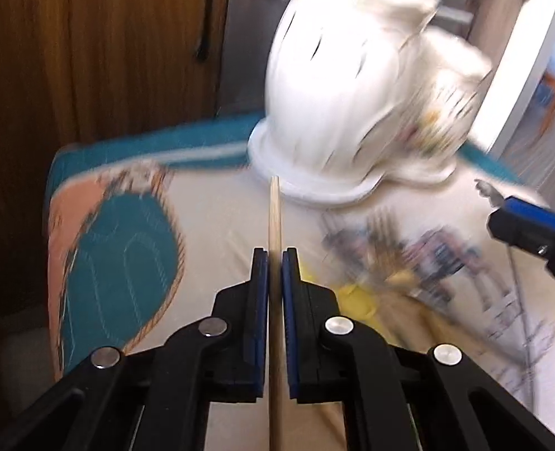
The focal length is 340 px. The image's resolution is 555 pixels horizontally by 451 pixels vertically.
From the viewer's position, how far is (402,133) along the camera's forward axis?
0.208 m

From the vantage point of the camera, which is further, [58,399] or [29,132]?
[29,132]

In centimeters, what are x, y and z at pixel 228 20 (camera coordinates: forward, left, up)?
(35.6, 5.9, 24.4)

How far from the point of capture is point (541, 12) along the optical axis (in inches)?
27.01

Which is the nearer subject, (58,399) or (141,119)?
(58,399)

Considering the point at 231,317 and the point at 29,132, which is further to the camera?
the point at 29,132

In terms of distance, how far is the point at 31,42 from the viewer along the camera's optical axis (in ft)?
0.797

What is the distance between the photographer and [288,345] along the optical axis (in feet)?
0.271

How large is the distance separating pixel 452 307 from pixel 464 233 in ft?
0.251

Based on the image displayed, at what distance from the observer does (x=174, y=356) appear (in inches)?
2.83

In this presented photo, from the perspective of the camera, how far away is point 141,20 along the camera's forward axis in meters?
0.299

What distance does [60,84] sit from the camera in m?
0.296

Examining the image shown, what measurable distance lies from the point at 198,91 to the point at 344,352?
40.7cm

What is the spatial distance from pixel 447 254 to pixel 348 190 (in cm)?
9.1

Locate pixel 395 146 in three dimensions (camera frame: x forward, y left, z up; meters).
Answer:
(0.222, -0.082, 0.053)

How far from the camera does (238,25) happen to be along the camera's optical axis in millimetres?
368

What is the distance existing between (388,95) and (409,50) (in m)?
0.027
